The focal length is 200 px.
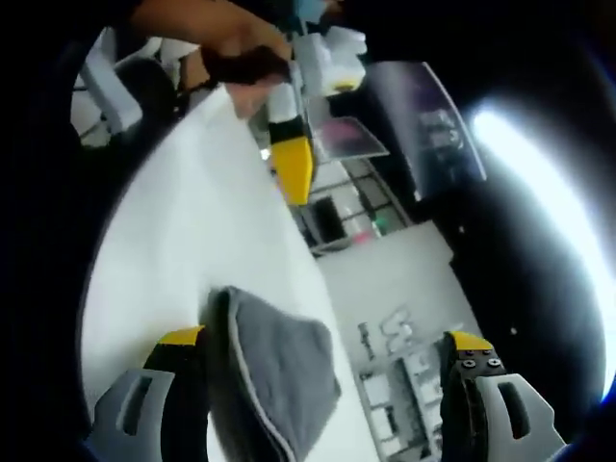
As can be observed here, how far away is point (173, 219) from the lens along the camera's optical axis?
0.12 m

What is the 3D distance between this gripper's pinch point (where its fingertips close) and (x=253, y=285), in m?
0.15

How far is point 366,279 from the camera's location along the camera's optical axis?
113.55 inches

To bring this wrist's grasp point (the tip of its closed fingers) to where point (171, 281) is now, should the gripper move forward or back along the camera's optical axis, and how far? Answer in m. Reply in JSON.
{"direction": "back", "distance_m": 0.021}

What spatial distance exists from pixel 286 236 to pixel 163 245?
0.45m

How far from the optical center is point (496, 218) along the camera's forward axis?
1784 mm

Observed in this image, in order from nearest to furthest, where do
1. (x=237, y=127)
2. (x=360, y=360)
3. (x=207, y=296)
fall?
(x=207, y=296) → (x=237, y=127) → (x=360, y=360)

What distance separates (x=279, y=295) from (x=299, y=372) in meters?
0.14

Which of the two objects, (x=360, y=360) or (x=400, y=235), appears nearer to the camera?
(x=360, y=360)

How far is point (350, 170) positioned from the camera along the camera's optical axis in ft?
16.09

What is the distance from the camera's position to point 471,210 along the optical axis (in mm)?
2216

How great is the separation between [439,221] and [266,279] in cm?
339.0

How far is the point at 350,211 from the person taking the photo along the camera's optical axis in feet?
14.07

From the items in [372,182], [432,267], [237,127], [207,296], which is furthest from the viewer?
[372,182]

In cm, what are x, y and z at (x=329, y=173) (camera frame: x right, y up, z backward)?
(21.1, 166.1, -496.4)

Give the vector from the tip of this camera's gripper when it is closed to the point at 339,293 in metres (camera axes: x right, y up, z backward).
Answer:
(0.248, -0.713, -2.743)

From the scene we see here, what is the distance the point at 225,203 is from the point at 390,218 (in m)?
4.11

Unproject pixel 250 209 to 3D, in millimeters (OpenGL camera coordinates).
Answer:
(-117, 50, -323)

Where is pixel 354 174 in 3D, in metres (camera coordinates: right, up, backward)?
(0.824, 1.606, -4.832)

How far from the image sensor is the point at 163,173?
11.9 centimetres

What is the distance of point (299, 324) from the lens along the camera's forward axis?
276 mm

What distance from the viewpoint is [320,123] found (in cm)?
73.8

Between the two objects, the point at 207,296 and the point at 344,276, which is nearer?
the point at 207,296

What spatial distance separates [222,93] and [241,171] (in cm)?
19.1

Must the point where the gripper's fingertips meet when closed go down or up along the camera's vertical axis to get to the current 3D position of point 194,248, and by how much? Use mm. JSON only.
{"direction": "up", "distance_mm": 48}

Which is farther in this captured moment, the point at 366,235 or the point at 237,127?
the point at 366,235

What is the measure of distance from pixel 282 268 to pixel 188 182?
0.899ft
